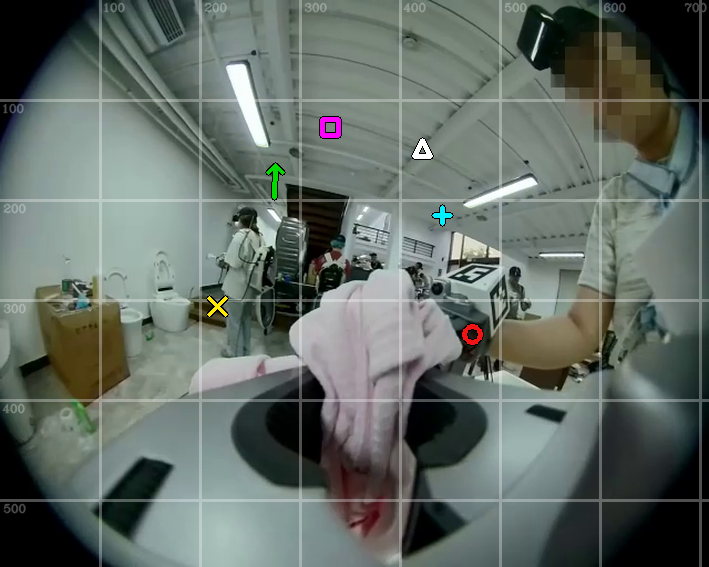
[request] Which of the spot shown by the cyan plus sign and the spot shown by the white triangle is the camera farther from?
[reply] the spot shown by the cyan plus sign
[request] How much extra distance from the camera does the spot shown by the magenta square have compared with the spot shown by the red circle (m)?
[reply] 1.44 metres
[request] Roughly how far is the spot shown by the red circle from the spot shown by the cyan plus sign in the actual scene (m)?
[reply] 3.97 metres
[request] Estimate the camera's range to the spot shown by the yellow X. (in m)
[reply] 2.38 metres
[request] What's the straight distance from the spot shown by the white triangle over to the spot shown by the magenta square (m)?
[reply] 1.16 metres
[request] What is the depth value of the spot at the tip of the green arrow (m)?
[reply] 2.52 metres
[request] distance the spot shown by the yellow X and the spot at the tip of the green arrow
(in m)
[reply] 2.70 metres
